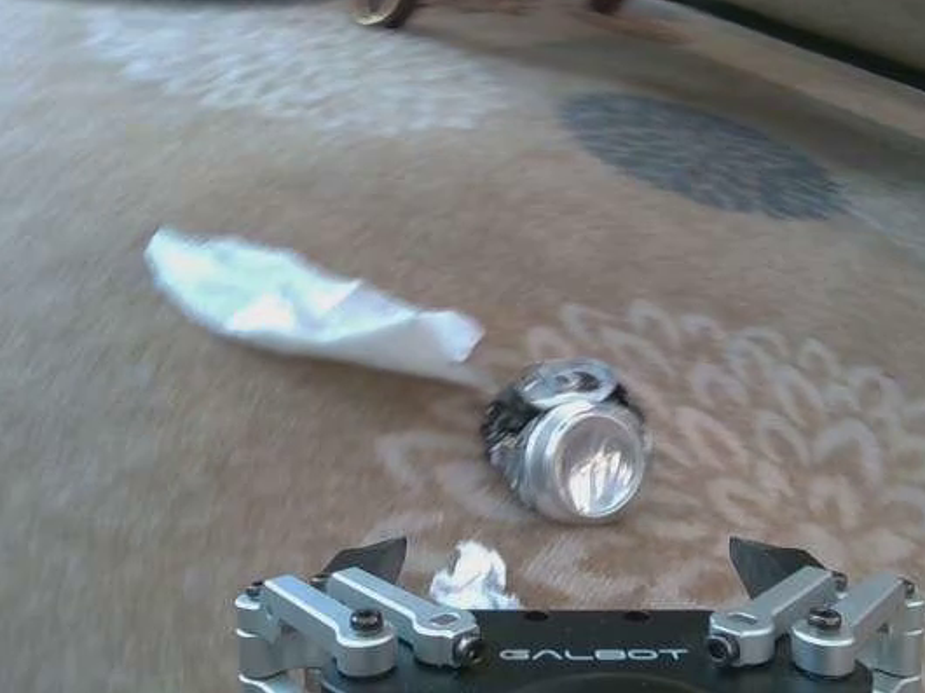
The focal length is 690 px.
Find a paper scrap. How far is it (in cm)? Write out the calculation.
Location: (309, 308)
Endpoints: (149, 267), (475, 348)
Span in the image = sqrt((475 - 149)^2 + (348 - 267)^2) = 336 px
Physical span: about 18.8 cm
Depth = focal length * physical span / span in the image = 690 * 18.8 / 336 = 38.6 cm
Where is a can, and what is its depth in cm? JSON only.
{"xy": [571, 451], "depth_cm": 31.4}
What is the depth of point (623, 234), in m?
0.603
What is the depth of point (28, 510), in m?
0.271
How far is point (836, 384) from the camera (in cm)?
48.7
